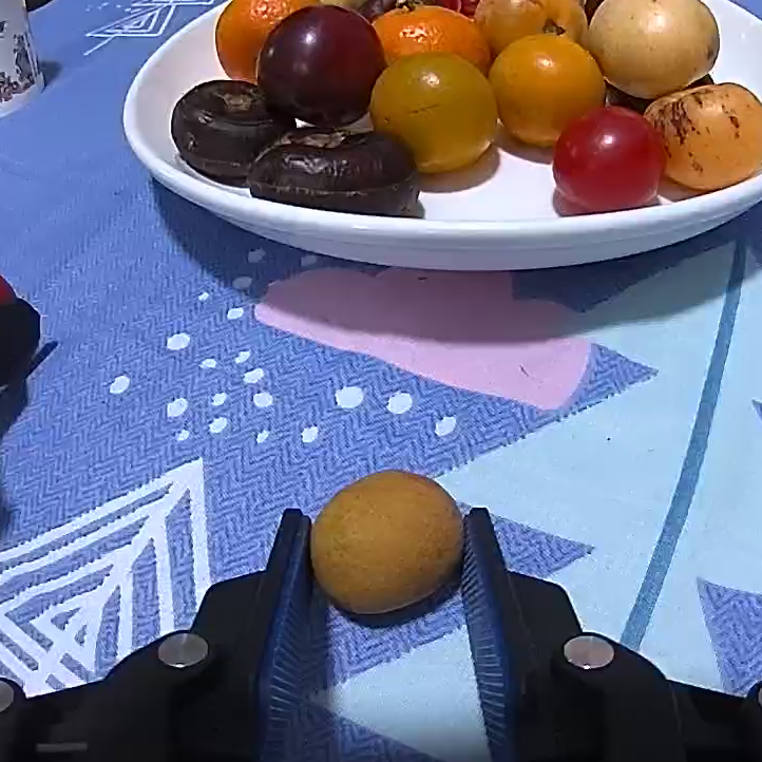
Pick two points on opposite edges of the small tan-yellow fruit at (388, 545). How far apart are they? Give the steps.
Real size ≈ 2.5 cm
Endpoints: (357, 480), (416, 605)
Size in the image = √((416 − 357)² + (605 − 480)²) = 138 px
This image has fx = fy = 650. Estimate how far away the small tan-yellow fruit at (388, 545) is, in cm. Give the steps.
Depth = focal length × real size ÷ size in the image = 650 × 2.5 ÷ 138 = 11.8 cm
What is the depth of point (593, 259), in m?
0.146
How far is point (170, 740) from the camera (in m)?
0.061
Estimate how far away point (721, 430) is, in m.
0.139
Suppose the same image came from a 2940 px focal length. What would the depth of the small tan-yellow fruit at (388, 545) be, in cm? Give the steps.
Depth = focal length × real size ÷ size in the image = 2940 × 2.5 ÷ 138 = 53.3 cm
